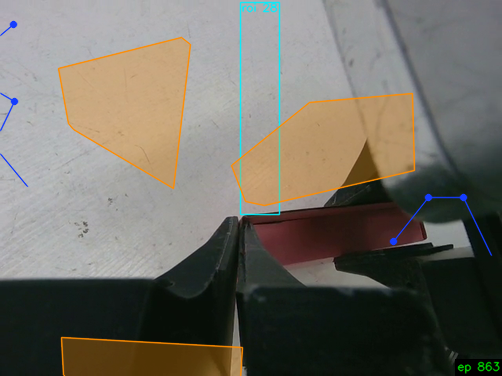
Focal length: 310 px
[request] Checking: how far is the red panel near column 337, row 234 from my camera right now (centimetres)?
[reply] about 17.8 centimeters
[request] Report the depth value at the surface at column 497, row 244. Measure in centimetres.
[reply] about 7.0 centimeters
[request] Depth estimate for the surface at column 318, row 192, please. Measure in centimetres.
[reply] about 28.0 centimeters
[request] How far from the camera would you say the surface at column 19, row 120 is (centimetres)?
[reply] about 22.7 centimeters
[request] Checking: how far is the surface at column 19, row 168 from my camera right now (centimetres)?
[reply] about 21.5 centimeters
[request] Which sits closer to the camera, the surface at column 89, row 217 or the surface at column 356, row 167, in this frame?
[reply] the surface at column 356, row 167
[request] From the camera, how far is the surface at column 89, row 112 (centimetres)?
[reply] about 24.5 centimeters
